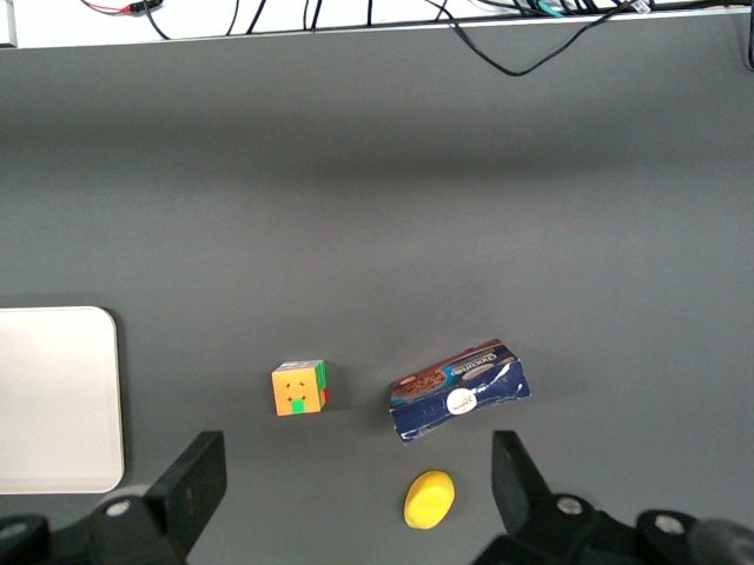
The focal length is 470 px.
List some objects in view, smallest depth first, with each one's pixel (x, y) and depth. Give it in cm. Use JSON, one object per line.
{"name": "blue cookie box", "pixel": [414, 419], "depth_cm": 52.5}
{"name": "colorful puzzle cube", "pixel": [299, 387], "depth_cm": 56.9}
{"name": "yellow lemon", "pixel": [430, 497], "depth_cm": 60.7}

